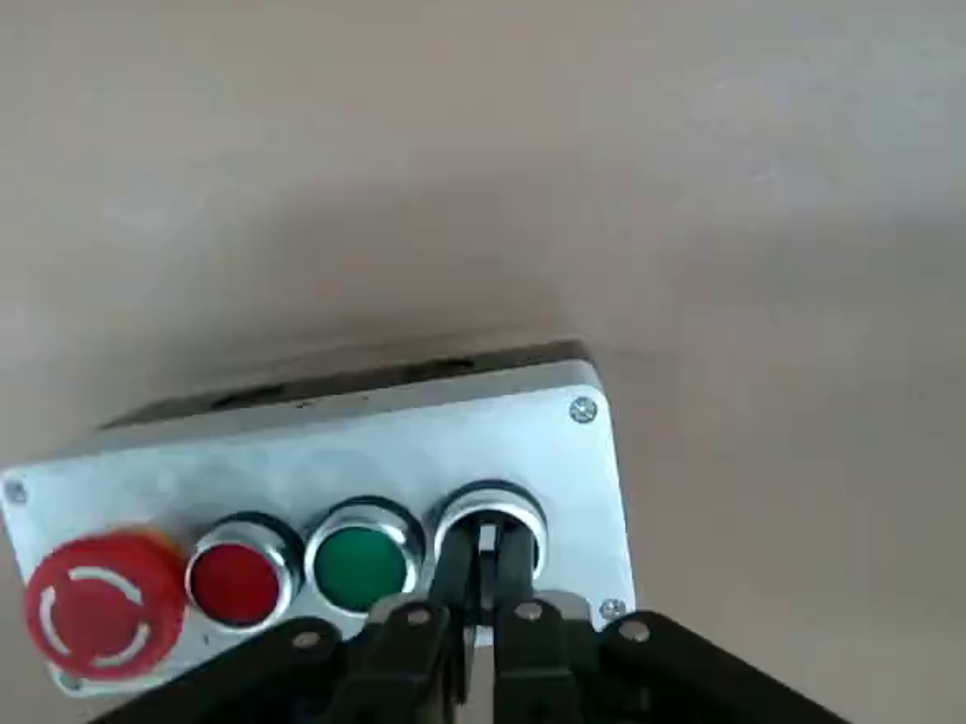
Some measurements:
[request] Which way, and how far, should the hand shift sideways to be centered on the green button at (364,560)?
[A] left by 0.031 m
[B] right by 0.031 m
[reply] [A] left by 0.031 m
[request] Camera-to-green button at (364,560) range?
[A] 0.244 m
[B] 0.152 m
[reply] [B] 0.152 m
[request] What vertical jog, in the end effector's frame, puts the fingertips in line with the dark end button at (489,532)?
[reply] Up by 0.007 m.
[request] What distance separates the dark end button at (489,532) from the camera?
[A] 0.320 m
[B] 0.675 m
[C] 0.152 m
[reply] [C] 0.152 m
